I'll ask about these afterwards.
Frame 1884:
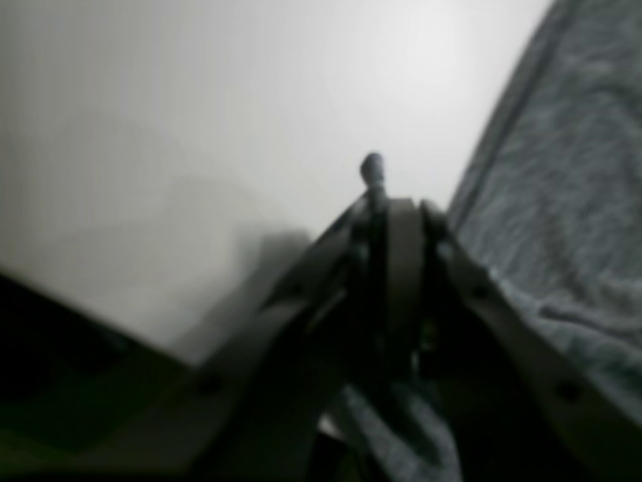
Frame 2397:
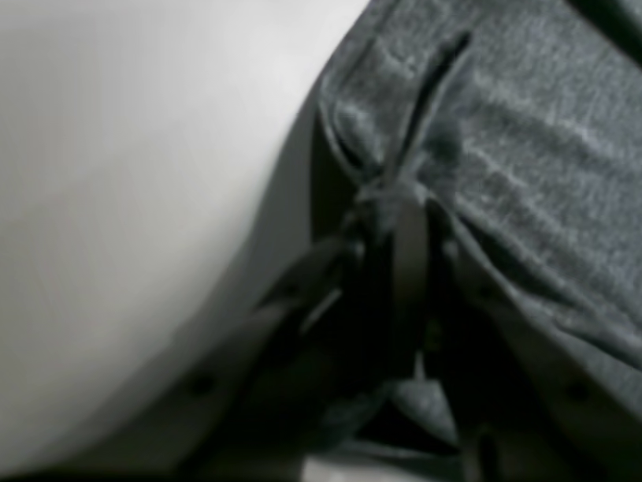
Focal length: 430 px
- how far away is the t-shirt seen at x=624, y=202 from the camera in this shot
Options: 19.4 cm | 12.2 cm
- 19.4 cm
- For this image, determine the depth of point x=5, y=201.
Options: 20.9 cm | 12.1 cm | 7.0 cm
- 12.1 cm
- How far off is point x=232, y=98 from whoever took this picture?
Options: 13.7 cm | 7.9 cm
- 13.7 cm
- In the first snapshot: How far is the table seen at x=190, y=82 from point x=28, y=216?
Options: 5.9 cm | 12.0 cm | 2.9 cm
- 5.9 cm
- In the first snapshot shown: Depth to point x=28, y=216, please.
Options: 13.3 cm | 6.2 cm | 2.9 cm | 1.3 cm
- 13.3 cm
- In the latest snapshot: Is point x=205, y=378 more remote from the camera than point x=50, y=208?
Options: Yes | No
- No
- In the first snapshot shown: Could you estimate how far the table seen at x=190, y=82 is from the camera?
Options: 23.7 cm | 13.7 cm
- 13.7 cm
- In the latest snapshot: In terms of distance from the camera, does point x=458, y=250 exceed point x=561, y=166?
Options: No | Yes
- No
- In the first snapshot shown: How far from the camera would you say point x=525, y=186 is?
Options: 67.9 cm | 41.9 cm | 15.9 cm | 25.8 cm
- 15.9 cm
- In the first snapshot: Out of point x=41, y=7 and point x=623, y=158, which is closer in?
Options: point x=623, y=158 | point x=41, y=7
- point x=41, y=7
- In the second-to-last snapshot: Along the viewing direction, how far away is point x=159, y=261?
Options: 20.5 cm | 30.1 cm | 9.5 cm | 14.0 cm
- 14.0 cm
